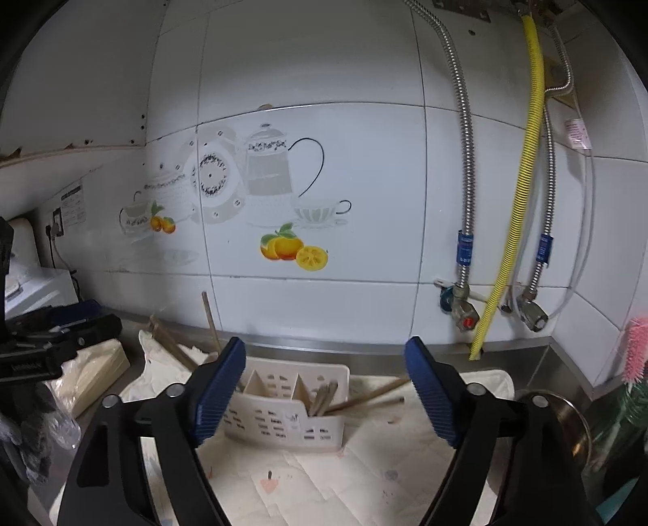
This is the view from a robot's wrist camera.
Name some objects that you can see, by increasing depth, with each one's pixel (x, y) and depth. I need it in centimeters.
- metal valve: [534, 317]; 25.6 cm
- white plastic basket: [270, 411]; 26.3 cm
- braided metal hose: [460, 284]; 29.9 cm
- metal valve: [453, 301]; 31.4 cm

